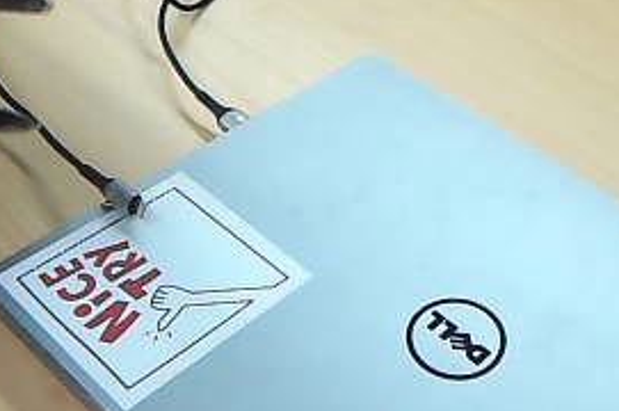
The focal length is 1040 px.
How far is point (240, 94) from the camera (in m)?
0.560
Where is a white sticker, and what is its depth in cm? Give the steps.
Position in the image: (142, 293)
Edge pixels: (60, 344), (238, 217)
Size in the image = √((238 - 60)² + (344 - 217)²) = 219 px
True size ≈ 8.9 cm
Distance = focal length × true size / size in the image = 1040 × 8.9 / 219 = 42.3 cm
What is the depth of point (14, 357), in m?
0.416
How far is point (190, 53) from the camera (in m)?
0.584
